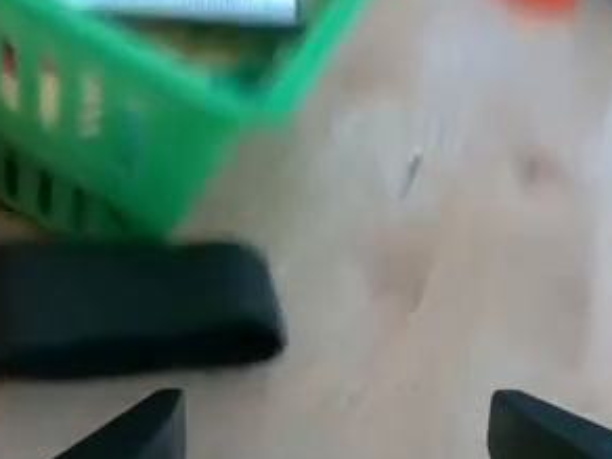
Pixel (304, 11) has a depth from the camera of 123 millimeters.
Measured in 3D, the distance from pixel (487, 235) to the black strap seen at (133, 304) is 115 millimeters.
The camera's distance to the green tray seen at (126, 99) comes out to 97 millimeters.
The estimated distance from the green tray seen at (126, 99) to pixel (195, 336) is 44 millimeters.
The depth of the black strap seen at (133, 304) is 115 millimeters.
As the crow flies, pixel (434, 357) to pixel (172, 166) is 81 millimeters.
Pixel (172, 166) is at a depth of 104 millimeters.
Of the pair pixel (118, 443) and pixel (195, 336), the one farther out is pixel (195, 336).
